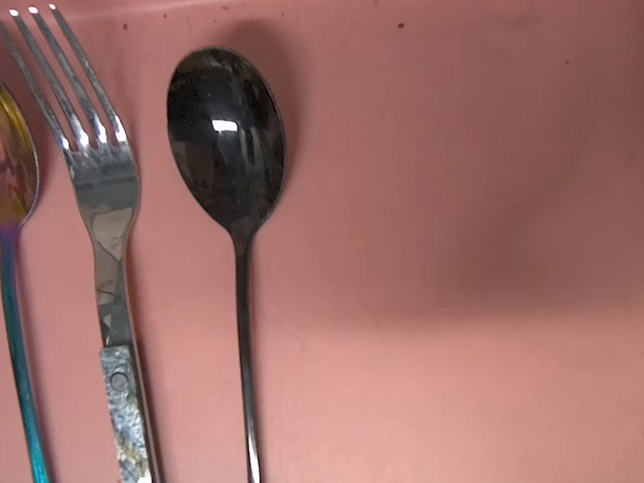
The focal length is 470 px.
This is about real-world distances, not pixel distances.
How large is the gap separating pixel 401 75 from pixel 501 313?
3.42 inches

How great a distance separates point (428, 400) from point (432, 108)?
0.099 m

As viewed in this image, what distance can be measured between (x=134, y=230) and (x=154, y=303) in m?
0.026

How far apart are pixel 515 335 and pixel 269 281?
9.3cm

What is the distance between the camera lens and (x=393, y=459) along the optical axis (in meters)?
0.169

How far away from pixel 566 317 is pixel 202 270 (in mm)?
135

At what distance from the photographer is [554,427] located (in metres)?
0.160

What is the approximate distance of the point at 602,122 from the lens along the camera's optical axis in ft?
0.520

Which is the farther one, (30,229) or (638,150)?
(30,229)

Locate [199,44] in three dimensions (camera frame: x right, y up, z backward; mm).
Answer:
(-42, 64, -180)

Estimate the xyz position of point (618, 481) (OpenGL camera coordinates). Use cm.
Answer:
(11.1, -8.4, -15.6)

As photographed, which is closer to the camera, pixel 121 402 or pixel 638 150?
pixel 638 150

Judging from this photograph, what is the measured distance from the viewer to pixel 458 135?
16.6 cm

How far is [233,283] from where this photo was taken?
0.585 ft

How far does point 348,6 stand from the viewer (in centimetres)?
17.2

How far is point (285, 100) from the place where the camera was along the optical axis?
0.176 m

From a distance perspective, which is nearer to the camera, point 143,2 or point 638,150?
point 638,150

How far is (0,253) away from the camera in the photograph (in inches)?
7.46

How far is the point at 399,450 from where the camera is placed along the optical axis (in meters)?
0.168

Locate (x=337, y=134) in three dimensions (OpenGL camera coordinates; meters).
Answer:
(0.007, 0.035, -0.173)

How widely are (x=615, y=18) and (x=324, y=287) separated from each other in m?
0.133
